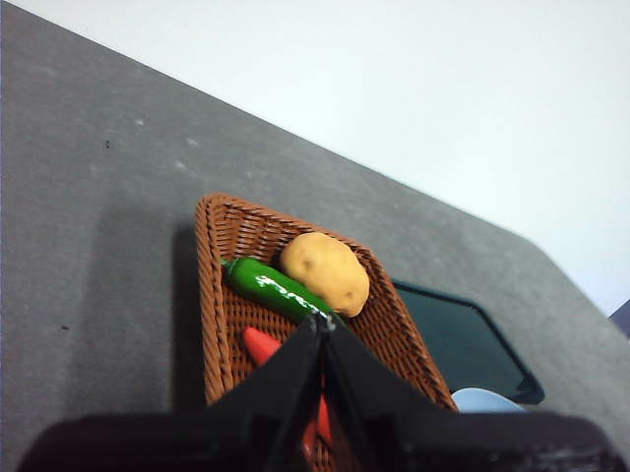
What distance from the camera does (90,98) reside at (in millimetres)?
513

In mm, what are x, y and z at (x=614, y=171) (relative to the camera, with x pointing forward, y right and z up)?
(1063, 692, 154)

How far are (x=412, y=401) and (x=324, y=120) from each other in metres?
0.770

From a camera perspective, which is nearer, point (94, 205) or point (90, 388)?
point (90, 388)

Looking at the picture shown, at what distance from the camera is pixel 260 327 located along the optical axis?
1.171 feet

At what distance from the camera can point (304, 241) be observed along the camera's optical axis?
388 millimetres

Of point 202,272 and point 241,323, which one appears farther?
point 241,323

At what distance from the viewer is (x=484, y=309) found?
64.9cm

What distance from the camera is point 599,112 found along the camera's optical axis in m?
0.946

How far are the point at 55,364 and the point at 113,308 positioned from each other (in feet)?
0.188

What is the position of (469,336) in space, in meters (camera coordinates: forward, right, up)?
(0.571, 0.186, -0.128)

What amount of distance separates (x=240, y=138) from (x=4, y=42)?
0.977ft

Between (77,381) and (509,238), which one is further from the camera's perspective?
(509,238)

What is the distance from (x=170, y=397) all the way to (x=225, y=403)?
0.755ft

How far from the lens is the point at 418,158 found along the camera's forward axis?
3.006 feet

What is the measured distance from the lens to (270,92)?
75.5cm

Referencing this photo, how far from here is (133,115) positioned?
0.540 m

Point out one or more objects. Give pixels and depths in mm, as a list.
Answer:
- carrot (263, 346): 316 mm
- brown wicker basket (212, 296): 289 mm
